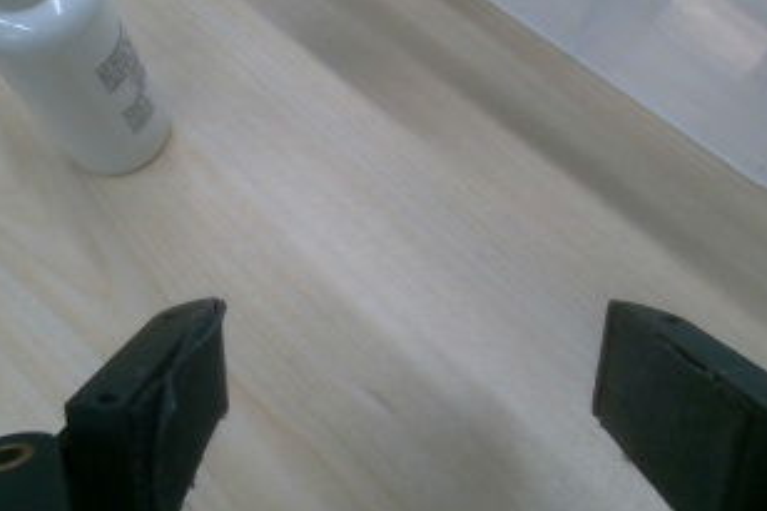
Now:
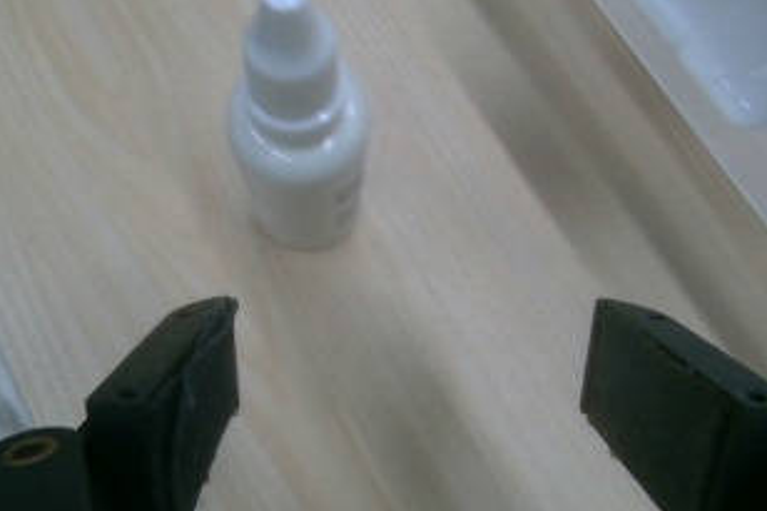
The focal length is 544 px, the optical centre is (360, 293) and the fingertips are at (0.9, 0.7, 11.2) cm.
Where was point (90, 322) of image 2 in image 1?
out of view
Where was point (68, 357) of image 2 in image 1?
out of view
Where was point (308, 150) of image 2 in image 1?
[38, 9]
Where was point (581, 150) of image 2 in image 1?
[378, 32]
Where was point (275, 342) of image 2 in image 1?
[105, 264]
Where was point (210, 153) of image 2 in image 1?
[20, 115]
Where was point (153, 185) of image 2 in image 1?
out of view
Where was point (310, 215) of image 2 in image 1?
[88, 112]
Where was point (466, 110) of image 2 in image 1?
[259, 24]
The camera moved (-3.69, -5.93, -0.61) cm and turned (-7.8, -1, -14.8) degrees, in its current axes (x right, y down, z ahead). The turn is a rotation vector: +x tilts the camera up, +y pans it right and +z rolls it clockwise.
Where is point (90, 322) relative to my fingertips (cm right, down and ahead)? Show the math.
Match in image 1: out of view, so can't triangulate
Depth ≈ 15.1 cm
Right of the camera = (x - centre x) * depth / focal length = (90 - 360) * 15.1 / 544 = -7.5 cm
Down from the camera = (y - centre y) * depth / focal length = (322 - 293) * 15.1 / 544 = 0.8 cm
Offset = (right, down, depth) - fingertips = (-7.5, 0.8, 15.1) - (0.9, 0.7, 11.2) = (-8.4, 0.1, 3.9) cm
Between the fingers? no
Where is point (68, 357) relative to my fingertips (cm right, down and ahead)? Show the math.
Match in image 1: out of view, so can't triangulate
Depth ≈ 14.9 cm
Right of the camera = (x - centre x) * depth / focal length = (68 - 360) * 14.9 / 544 = -8.0 cm
Down from the camera = (y - centre y) * depth / focal length = (357 - 293) * 14.9 / 544 = 1.8 cm
Offset = (right, down, depth) - fingertips = (-8.0, 1.8, 14.9) - (0.9, 0.7, 11.2) = (-8.9, 1.1, 3.7) cm
Between the fingers? no
